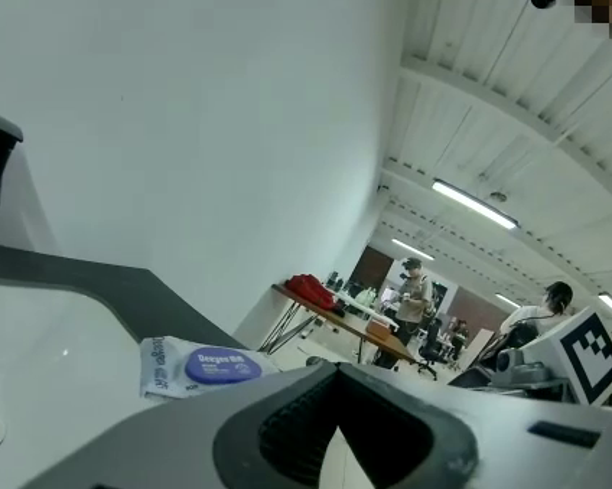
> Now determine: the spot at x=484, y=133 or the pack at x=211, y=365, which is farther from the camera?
spot at x=484, y=133
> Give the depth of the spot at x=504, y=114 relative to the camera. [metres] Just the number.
1.28
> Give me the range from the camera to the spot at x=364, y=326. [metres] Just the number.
1.46
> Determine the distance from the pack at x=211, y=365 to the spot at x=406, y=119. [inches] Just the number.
119
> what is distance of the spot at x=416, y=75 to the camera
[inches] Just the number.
61
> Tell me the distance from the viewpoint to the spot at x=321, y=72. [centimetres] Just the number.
77
